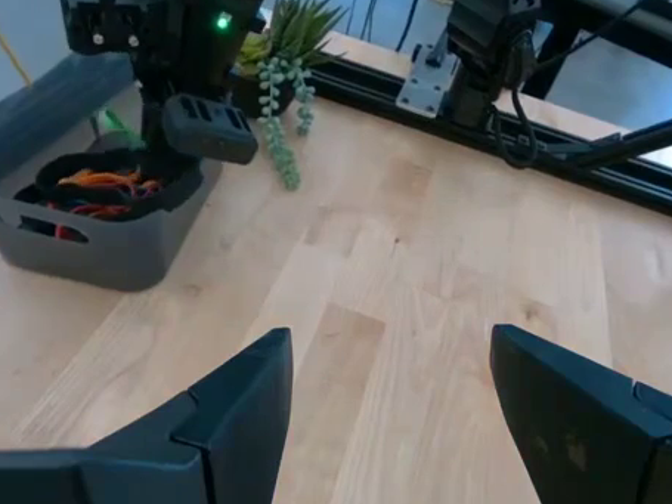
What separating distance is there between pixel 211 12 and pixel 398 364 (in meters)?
0.265

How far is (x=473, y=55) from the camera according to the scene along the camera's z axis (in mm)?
510

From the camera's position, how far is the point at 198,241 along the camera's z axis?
396mm

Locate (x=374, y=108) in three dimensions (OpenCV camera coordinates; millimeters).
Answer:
(46, -169, 566)

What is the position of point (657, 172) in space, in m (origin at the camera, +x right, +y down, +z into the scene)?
(0.383, -0.095, 0.558)

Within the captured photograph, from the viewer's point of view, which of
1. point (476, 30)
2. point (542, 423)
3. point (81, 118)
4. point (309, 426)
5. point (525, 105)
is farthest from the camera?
point (525, 105)

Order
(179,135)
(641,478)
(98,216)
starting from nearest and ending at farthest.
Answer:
(641,478)
(179,135)
(98,216)

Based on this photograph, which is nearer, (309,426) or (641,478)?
(641,478)

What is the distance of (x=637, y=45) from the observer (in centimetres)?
82.3

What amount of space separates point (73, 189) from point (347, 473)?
11.02 inches

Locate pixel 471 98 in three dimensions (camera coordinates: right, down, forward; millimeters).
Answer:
(155, -175, 543)

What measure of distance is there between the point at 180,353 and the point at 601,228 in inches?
17.15

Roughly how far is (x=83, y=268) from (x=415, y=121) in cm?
38.8

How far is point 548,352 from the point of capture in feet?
0.283

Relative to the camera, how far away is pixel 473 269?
426 mm

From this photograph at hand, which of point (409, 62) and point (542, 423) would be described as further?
point (409, 62)

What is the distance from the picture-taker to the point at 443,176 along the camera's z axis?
20.21 inches

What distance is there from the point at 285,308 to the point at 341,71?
0.351 m

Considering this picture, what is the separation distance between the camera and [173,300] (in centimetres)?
35.4

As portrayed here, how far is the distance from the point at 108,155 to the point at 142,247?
0.114 m

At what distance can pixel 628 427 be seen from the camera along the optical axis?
0.061m

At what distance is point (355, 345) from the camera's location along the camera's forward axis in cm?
35.5

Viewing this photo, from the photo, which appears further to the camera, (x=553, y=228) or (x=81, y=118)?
(x=553, y=228)
